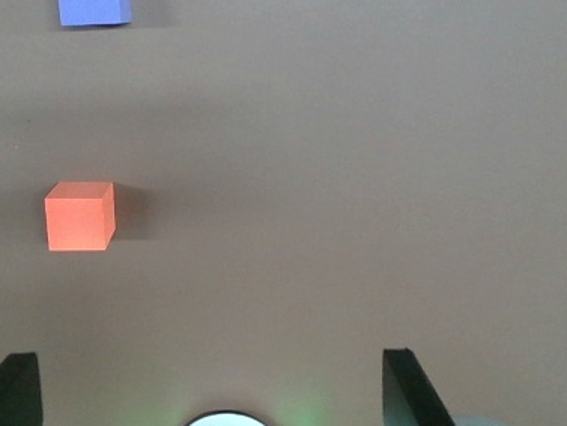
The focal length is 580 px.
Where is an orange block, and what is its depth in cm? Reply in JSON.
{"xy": [81, 222], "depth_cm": 62.6}
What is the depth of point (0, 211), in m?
0.683
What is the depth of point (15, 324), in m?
0.721
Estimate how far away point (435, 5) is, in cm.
62.9
